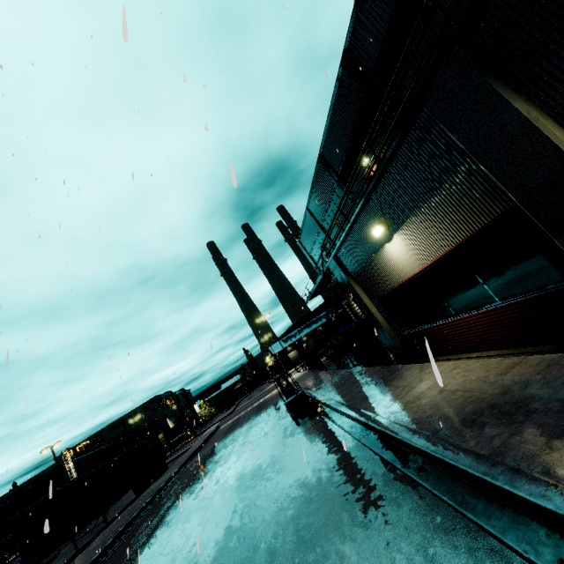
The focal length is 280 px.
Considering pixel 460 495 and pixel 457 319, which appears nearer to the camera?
pixel 460 495

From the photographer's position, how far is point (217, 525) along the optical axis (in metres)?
7.75

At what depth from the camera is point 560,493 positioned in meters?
2.63

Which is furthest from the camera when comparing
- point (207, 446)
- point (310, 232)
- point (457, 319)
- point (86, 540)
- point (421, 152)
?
point (310, 232)

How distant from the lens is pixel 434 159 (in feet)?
18.6

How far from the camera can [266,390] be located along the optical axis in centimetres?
5669

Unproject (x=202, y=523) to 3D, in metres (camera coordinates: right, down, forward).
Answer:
(-2.45, 7.41, 8.66)

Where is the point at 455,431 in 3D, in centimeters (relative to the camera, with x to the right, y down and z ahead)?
(281, 242, 457)

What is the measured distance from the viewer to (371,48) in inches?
577

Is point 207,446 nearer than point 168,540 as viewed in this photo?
No

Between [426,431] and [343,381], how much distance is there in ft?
31.9

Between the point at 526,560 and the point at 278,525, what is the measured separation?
4655 mm

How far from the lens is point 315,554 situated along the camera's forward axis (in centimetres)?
432

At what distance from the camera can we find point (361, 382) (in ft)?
38.7

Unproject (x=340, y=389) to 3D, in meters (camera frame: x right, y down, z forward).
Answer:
(2.68, 4.94, 12.91)

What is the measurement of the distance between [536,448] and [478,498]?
0.90 metres

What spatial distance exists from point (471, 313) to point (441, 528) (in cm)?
502

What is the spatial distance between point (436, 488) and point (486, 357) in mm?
4192

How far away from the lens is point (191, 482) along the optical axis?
15.7 metres

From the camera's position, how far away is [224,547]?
6.33 meters

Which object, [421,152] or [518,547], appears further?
[421,152]

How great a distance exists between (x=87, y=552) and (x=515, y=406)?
769 inches

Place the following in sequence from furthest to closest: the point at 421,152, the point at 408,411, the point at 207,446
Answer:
the point at 207,446 → the point at 408,411 → the point at 421,152
